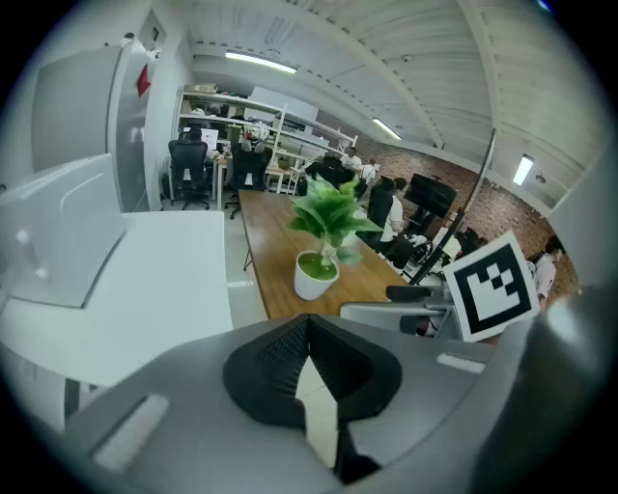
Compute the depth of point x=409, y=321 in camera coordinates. 4.5 inches.
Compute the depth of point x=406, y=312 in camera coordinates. 4.6 inches.
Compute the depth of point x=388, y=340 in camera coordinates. 2.4 inches.
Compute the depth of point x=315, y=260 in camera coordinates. 14.3 inches.
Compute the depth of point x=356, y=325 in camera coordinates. 3.3 inches.
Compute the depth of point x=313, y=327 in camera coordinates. 3.8 inches.
